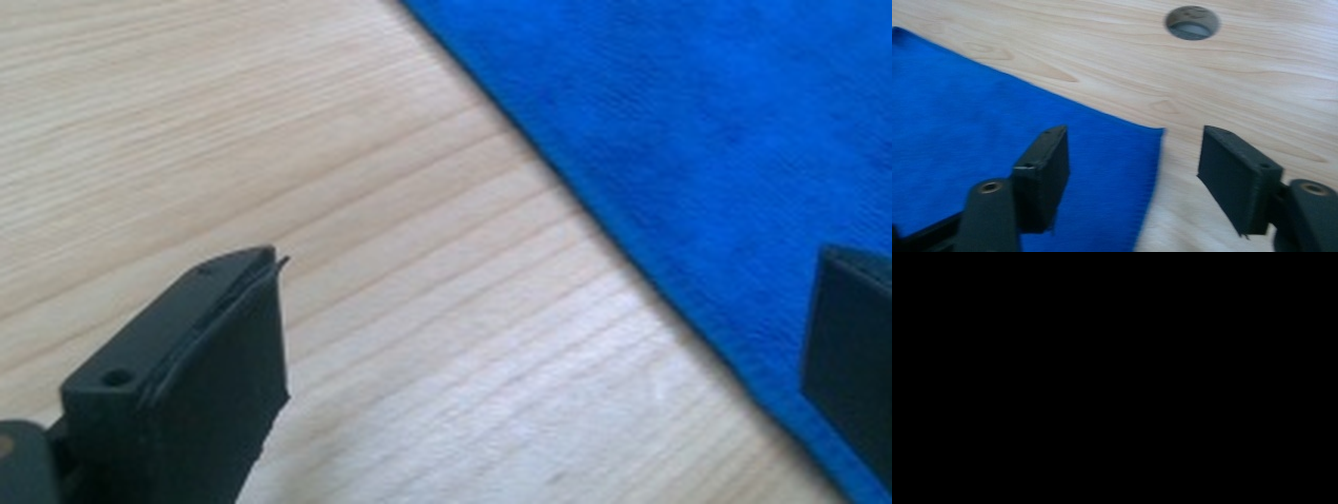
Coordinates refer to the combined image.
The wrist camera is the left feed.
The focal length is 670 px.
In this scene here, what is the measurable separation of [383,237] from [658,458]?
0.233 feet

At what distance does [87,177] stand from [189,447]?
10.4 centimetres

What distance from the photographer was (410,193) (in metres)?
0.152

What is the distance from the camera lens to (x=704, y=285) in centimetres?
14.0

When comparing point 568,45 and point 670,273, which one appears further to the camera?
point 568,45

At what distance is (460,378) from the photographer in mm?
129

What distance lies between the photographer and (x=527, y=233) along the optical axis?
147 mm

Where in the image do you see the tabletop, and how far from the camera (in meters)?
(128, 106), 0.164 meters

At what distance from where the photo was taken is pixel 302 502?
0.116 m

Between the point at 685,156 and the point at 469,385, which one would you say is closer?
the point at 469,385

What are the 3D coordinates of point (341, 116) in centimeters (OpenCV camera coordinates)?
(-2.5, -3.3, 16.5)

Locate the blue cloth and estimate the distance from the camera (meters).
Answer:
[810, 75], 0.174 meters

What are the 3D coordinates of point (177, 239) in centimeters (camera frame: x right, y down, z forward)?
(-5.7, -0.3, 14.4)

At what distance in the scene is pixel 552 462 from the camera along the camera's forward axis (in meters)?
0.121

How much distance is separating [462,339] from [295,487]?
0.041 meters

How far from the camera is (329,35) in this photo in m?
0.180

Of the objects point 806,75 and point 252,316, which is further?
point 806,75

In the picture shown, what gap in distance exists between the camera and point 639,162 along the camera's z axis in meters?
0.157
